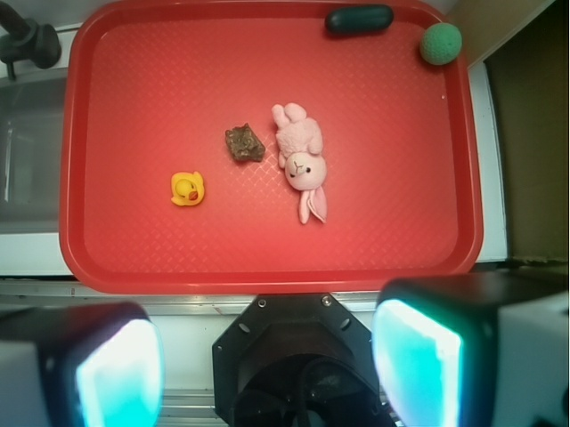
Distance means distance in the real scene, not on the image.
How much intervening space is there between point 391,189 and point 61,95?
0.36 meters

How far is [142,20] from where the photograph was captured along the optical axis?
29.5 centimetres

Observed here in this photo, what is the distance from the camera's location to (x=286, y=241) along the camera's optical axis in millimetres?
286

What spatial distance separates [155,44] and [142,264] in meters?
0.23

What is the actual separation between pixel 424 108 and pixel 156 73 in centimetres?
28.4

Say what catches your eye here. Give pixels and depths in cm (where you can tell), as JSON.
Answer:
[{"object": "red tray", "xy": [134, 71], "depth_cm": 29.5}, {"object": "pink plush bunny", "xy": [301, 158], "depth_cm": 26.4}, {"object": "brown lumpy rock", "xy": [246, 143], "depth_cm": 26.9}, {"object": "yellow duck", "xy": [189, 189], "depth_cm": 27.5}, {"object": "green ball", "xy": [441, 44]}]

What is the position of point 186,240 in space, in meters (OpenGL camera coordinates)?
(-0.081, -0.022, -0.283)

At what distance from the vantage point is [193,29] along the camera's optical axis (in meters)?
0.30

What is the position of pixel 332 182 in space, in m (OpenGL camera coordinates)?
(0.062, 0.035, -0.295)

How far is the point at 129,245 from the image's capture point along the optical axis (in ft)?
0.92

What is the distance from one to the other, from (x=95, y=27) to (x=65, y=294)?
27.6 centimetres

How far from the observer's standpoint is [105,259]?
0.914 feet

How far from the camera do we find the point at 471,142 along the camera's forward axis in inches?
11.30

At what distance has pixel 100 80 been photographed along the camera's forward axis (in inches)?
11.49

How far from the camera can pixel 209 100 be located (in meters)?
0.30
